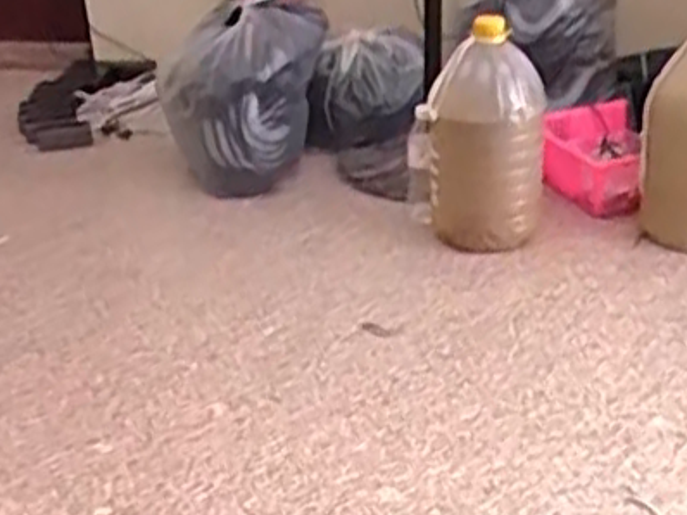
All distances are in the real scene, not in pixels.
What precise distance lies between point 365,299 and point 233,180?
403 millimetres

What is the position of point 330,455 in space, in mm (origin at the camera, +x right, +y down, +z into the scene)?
(-16, 251, 1335)

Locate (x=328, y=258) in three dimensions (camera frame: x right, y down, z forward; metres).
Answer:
(-0.025, 0.001, 1.773)

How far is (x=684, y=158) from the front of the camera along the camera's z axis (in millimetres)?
1684

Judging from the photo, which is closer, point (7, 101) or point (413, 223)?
point (413, 223)

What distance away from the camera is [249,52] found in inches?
72.98

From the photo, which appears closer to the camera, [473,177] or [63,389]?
[63,389]

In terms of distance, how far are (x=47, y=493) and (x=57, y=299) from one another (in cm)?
39.1

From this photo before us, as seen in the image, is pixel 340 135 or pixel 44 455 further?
pixel 340 135

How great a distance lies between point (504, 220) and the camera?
1.711 m

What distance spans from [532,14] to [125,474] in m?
1.255

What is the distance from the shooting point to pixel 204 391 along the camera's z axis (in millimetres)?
1445

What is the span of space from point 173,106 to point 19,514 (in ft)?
2.920

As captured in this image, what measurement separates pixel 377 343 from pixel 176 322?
29.6 cm

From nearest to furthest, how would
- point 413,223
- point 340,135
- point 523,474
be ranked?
point 523,474 < point 413,223 < point 340,135

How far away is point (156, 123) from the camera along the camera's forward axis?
2.123 m

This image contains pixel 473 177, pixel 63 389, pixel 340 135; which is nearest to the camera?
pixel 63 389

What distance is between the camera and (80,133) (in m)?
2.046

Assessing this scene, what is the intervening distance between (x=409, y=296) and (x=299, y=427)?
1.159 feet

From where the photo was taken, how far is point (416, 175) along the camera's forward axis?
1808 mm

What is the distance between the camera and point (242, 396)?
4.676ft

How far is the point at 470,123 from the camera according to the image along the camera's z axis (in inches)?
65.72

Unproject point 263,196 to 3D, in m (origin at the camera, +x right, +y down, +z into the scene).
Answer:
(-0.147, -0.112, 1.942)
